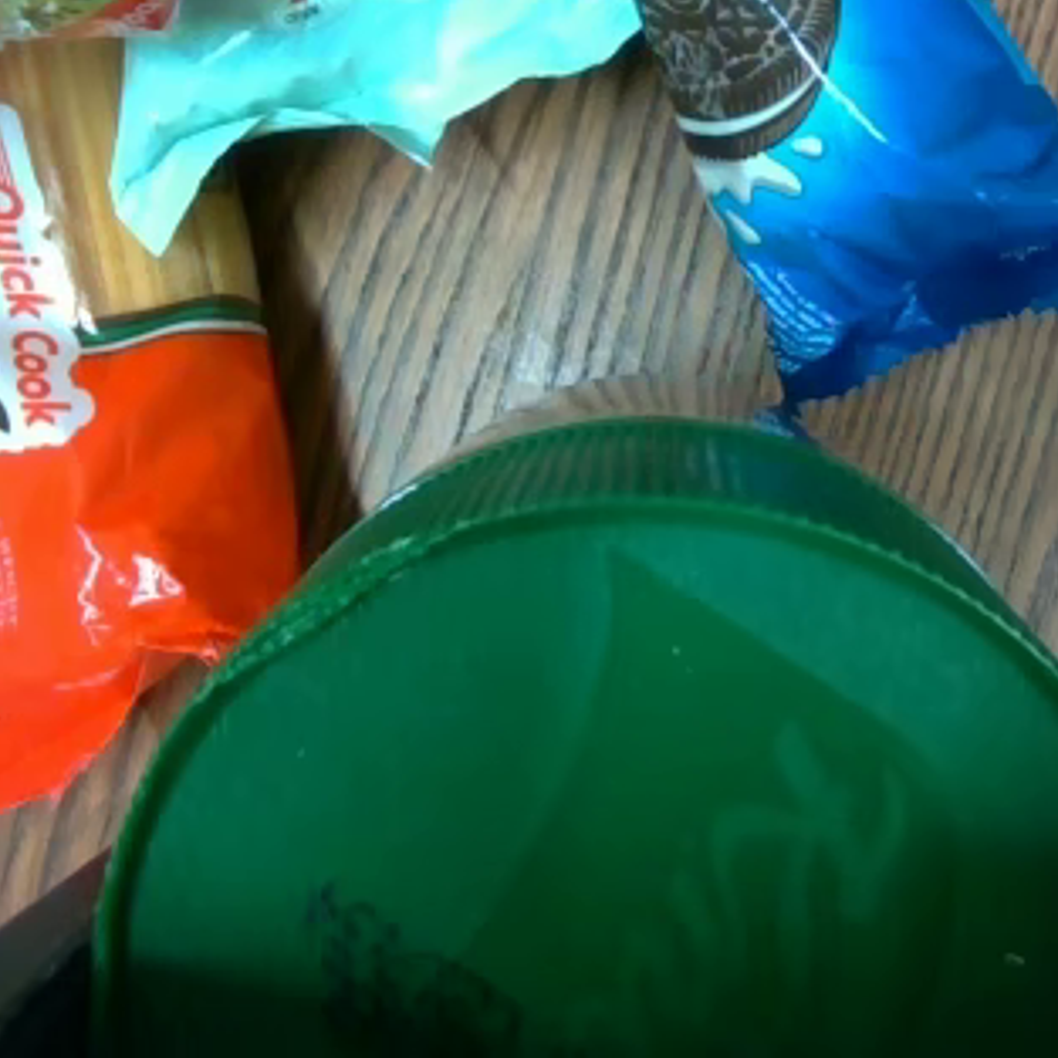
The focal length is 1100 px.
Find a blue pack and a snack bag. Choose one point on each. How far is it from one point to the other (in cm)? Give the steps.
Blue pack: at (927, 218), depth: about 13.7 cm
Snack bag: at (32, 363), depth: about 15.9 cm
Difference in the image plane: about 12.5 cm
Depth difference = 15.9 - 13.7 = 2.2 cm
Distance = sqrt(difference in the image plane^2 + depth difference^2) = sqrt(12.5^2 + 2.2^2) = 12.7 cm
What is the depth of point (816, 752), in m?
0.062
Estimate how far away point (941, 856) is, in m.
0.063
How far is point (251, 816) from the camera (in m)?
0.063
